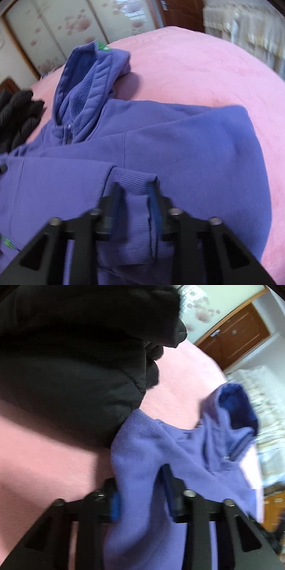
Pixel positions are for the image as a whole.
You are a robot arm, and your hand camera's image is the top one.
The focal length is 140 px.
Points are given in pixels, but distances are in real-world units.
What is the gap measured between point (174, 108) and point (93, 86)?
135mm

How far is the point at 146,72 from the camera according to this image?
11.43 inches

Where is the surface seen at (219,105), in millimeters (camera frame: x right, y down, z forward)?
(113, -55, 169)

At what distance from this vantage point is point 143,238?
0.091 meters

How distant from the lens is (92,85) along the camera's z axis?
0.651 feet

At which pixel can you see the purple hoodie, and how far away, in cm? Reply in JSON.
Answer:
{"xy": [156, 142], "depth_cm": 15.1}

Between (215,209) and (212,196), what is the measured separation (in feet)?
0.040

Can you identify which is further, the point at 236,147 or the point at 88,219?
the point at 236,147

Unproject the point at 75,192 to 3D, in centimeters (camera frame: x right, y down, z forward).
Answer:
(-7.6, 5.6, 13.1)

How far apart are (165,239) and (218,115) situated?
13.7cm

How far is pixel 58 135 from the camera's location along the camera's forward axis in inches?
8.71

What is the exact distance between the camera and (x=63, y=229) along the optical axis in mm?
58

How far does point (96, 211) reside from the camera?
76 millimetres

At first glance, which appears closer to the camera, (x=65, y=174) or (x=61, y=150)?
(x=65, y=174)

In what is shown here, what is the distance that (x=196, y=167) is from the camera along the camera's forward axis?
11.8 cm

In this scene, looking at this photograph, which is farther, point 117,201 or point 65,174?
point 65,174

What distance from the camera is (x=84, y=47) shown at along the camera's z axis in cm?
21.7
